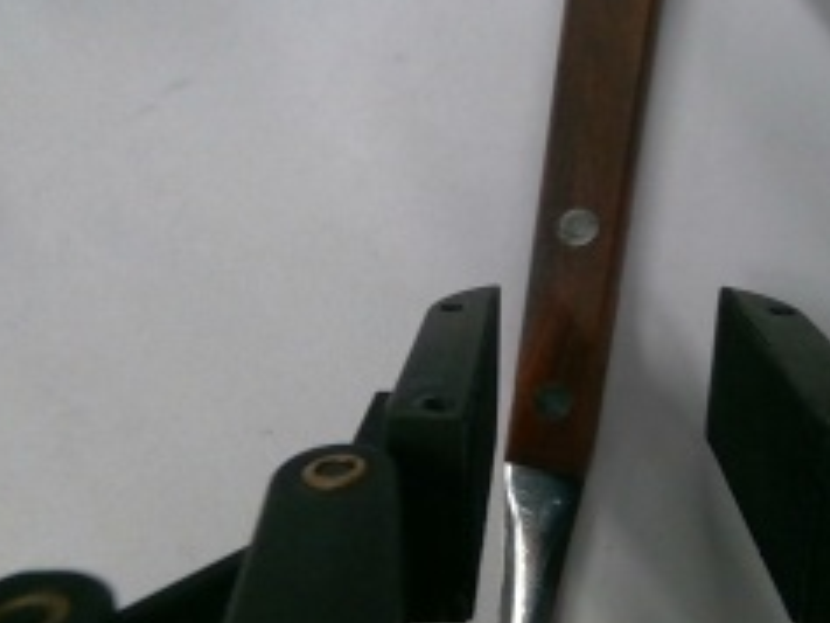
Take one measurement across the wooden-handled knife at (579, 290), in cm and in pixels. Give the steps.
Real span ≈ 1.4 cm
Opposite edges: (528, 283), (619, 296)
Span in pixels = √((619 - 528)² + (296 - 283)²) = 92 px
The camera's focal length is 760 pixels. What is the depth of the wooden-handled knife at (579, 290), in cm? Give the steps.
Depth = focal length · real span / span in pixels = 760 · 1.4 / 92 = 11.6 cm
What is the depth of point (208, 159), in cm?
13.9
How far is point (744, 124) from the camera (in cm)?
12.5
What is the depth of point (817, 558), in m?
0.07
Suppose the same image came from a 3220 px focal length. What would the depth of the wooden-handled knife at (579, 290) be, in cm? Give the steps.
Depth = focal length · real span / span in pixels = 3220 · 1.4 / 92 = 49.0 cm
